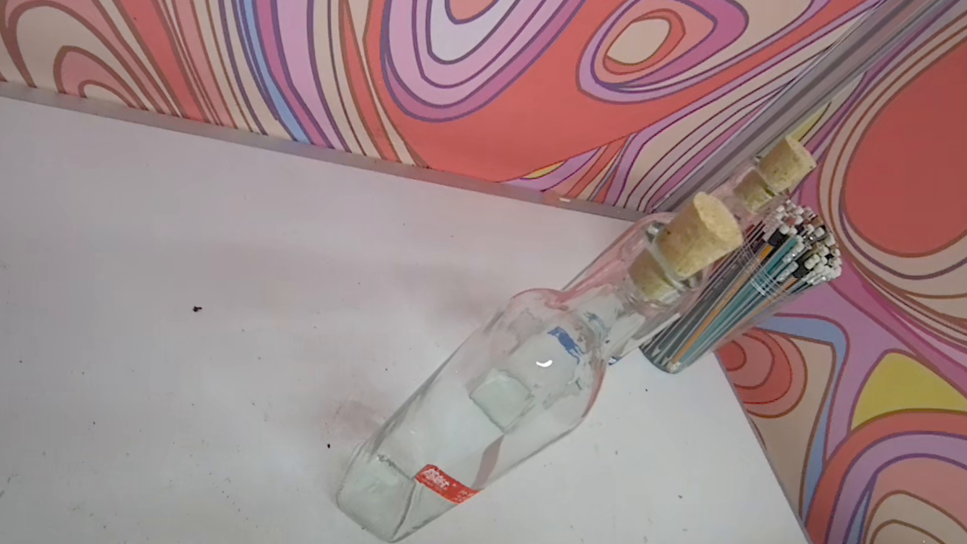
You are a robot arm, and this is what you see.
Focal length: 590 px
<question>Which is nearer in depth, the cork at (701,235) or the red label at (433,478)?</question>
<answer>The cork</answer>
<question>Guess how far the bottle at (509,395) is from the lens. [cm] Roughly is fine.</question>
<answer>Roughly 26cm</answer>
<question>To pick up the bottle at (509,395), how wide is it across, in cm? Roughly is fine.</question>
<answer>Roughly 6cm</answer>
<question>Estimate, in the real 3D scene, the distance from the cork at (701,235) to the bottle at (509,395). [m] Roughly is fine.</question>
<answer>Roughly 0.10m</answer>
